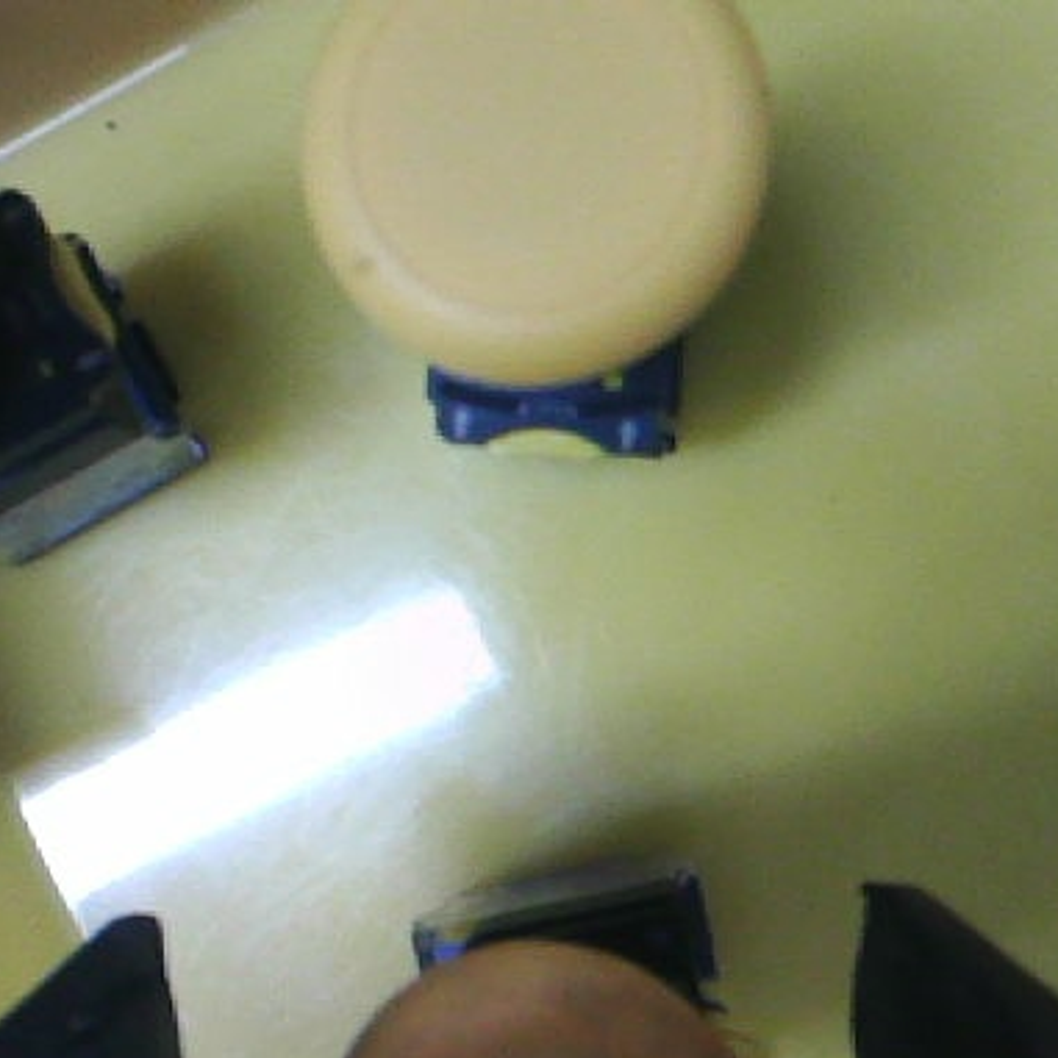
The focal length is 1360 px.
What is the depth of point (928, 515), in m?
0.184
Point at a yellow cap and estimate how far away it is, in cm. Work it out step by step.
Location: (540, 173)
Endpoints: (309, 192), (762, 192)
Size in the image = 762 - 309 = 453 px
Real size: about 3.8 cm
Distance from the camera = focal length * real size / size in the image = 1360 * 3.8 / 453 = 11.4 cm
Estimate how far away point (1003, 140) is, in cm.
18.3
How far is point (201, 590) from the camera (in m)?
0.195
